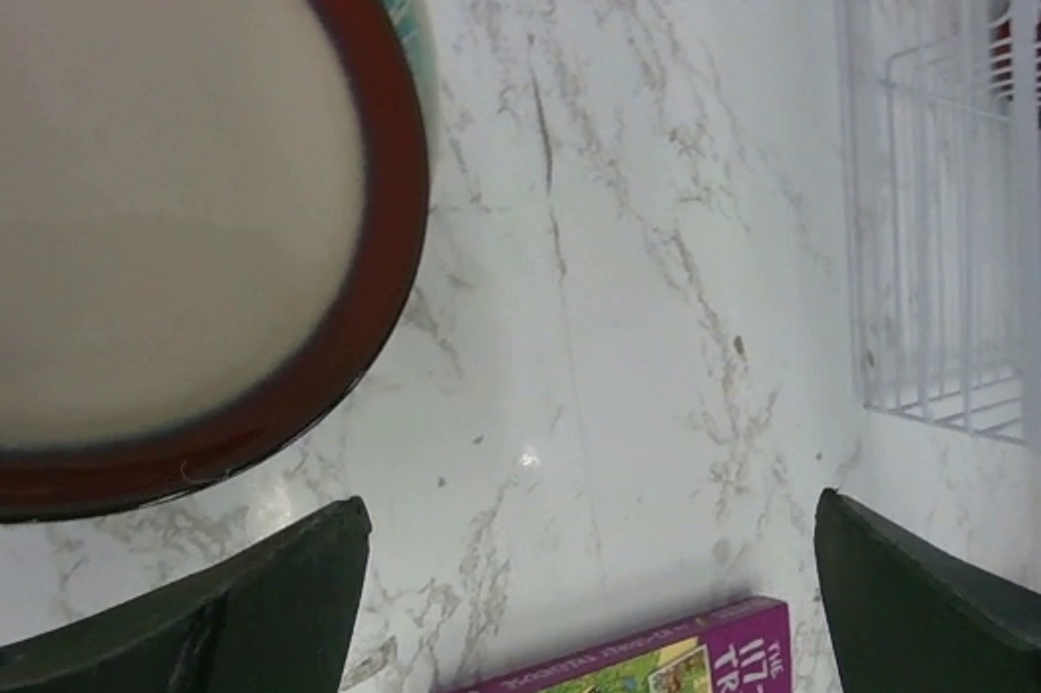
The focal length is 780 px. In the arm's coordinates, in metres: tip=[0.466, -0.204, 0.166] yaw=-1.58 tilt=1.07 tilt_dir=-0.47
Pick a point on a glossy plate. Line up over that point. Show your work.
Glossy plate: pixel (189, 163)
Spot straight below the gripper: (313, 479)
Gap right in the image ≈ -0.047 m
Gap up in the image ≈ 0.091 m
Image right, in the arm's axes = (cos(yaw), sin(yaw)) = (cos(-1.58), sin(-1.58)) = (-0.009, -1.000)
Image up, in the arm's axes = (-sin(yaw), cos(yaw)) = (1.000, -0.009)
Move = gap right × image right + gap up × image up = -0.047 × (-0.009, -1.000) + 0.091 × (1.000, -0.009) = (0.091, 0.046) m
Target = tip + move = (0.466, -0.204) + (0.091, 0.046) = (0.557, -0.158) m
Distance to move = √(0.091² + 0.046²) = 0.102 m
Lined up before the move (within 0.02 m)? 0.102 ≥ 0.02, so no
